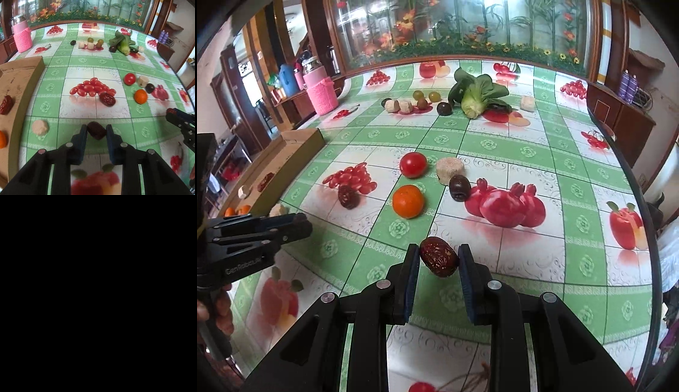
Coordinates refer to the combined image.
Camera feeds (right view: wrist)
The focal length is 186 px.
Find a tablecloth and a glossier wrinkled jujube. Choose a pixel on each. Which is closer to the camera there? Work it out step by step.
Tablecloth: pixel (513, 145), depth ≈ 24.1 cm
Glossier wrinkled jujube: pixel (438, 260), depth ≈ 10.9 cm
Depths: 10.9 < 24.1
Closer: glossier wrinkled jujube
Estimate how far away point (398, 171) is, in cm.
22.6
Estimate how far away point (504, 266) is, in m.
0.14
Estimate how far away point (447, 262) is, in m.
0.11
